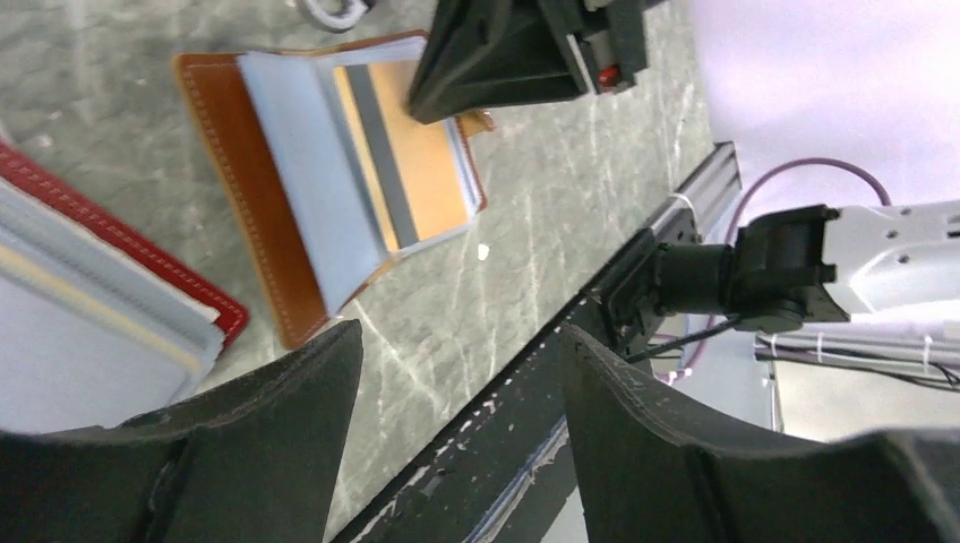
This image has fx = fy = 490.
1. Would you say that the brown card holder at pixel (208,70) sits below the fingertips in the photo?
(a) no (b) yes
a
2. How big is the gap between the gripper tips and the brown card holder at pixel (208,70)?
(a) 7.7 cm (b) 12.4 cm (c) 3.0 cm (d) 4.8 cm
b
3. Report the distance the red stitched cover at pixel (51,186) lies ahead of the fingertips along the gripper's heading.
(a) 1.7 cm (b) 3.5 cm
b
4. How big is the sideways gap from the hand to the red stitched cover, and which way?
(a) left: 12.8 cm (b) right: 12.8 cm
a
